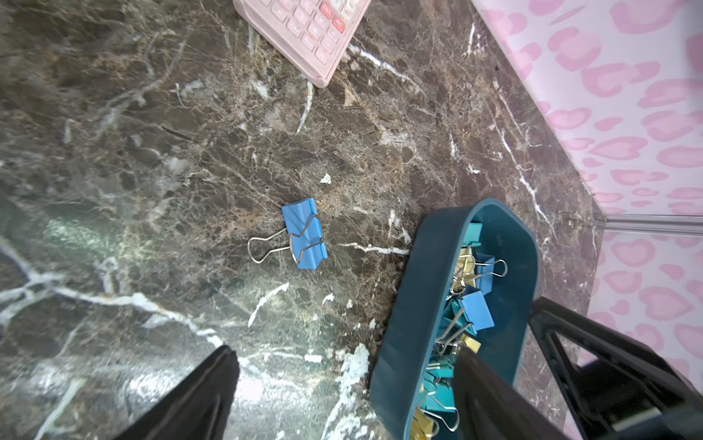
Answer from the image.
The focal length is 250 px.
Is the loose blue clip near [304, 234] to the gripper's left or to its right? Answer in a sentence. Aligning the TCP with the loose blue clip near [304, 234] requires a shift to the left.
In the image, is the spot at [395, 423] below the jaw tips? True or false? True.
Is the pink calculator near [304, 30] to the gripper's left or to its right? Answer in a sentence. Aligning the TCP with the pink calculator near [304, 30] requires a shift to the left.
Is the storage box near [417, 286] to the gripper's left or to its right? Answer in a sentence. Aligning the TCP with the storage box near [417, 286] requires a shift to the right.
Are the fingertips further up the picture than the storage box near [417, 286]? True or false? False.
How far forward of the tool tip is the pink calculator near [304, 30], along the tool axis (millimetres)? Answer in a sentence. The remaining forward travel before the fingers are even with the pink calculator near [304, 30] is 166mm.
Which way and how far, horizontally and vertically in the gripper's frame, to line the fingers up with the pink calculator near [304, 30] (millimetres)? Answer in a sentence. To line the gripper up with the pink calculator near [304, 30] in its own frame, it should move 29mm to the left and 124mm up.
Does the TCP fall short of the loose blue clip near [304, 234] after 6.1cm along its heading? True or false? True
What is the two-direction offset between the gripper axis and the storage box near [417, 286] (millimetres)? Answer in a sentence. To line the gripper up with the storage box near [417, 286] in its own frame, it should move 71mm to the right and 70mm down.
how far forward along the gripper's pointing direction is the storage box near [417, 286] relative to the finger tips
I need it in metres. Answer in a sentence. For the fingertips to be even with the storage box near [417, 286], the arm must advance 0.119m.
